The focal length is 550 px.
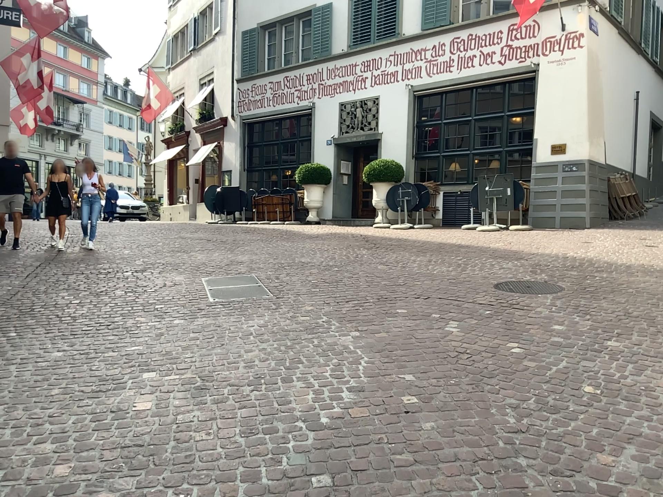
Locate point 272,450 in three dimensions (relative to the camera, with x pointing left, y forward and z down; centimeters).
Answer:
(26, 266, 97)

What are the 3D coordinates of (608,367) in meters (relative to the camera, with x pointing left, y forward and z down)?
(-1.87, 3.66, 0.79)

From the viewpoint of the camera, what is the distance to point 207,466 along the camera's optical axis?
252 cm

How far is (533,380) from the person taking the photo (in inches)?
137

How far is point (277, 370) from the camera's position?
3.71m

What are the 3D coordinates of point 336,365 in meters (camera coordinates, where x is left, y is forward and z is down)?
(-0.07, 3.81, 0.80)

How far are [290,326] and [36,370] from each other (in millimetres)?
1952

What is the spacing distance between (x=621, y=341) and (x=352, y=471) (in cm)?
274

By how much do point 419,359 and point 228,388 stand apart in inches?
53.9

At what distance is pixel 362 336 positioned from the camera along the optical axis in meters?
4.48

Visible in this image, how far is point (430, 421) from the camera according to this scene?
294cm

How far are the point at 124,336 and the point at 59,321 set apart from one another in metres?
0.83

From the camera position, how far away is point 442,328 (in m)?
4.70

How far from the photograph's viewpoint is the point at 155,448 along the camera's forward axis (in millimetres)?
2689

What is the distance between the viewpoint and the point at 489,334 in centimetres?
452

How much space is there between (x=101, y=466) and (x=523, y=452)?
1.97 meters

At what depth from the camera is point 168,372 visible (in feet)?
12.1
